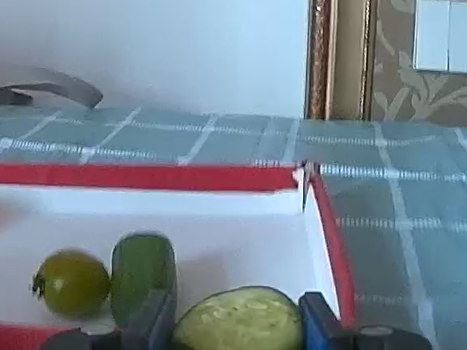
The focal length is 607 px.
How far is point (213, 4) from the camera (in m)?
0.832
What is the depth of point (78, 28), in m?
0.865
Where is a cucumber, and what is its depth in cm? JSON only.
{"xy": [140, 271], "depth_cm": 28.4}
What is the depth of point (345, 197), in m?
0.463
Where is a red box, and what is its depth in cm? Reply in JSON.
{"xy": [338, 247], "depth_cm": 29.7}
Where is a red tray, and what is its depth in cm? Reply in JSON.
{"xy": [325, 210], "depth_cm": 35.0}
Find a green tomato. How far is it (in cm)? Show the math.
Location: (70, 282)
Edge pixels: (38, 268), (106, 302)
Size in pixels = sqrt((106 - 38)**2 + (302 - 268)**2) = 76 px
True size ~ 3.7 cm
Distance = focal length * true size / size in pixels = 607 * 3.7 / 76 = 29.6 cm
